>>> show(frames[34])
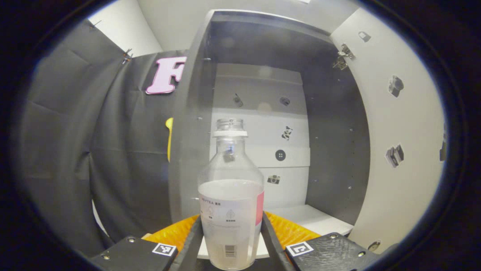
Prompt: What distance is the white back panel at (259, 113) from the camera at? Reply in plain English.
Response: Maybe 516 millimeters.

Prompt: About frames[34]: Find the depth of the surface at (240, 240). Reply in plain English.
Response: I'd say 89 millimeters.

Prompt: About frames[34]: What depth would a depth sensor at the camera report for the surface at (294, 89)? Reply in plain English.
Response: About 555 millimeters.

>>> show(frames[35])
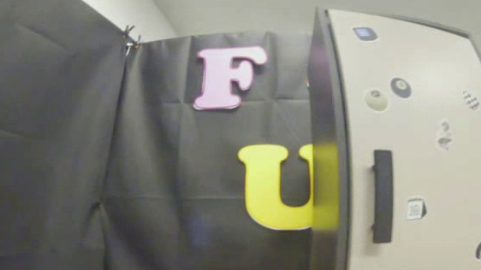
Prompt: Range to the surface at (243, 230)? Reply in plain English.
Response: Depth: 838 millimeters.

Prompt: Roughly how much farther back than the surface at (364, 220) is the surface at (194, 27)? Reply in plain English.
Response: By about 2465 millimeters.

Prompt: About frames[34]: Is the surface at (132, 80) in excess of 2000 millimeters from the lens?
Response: No

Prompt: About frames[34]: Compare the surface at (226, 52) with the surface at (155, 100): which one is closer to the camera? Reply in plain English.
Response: the surface at (226, 52)

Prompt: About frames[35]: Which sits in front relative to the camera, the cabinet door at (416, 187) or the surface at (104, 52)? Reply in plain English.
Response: Looks like the cabinet door at (416, 187).

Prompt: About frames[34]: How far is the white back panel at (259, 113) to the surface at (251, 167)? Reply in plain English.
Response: roughly 428 millimeters

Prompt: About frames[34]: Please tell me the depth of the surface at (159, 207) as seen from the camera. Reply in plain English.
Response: 534 millimeters or so.

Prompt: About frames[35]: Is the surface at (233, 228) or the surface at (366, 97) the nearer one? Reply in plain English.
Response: The surface at (366, 97) is nearer the lens.

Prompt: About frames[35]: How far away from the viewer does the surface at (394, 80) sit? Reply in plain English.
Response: The depth is 444 millimeters.

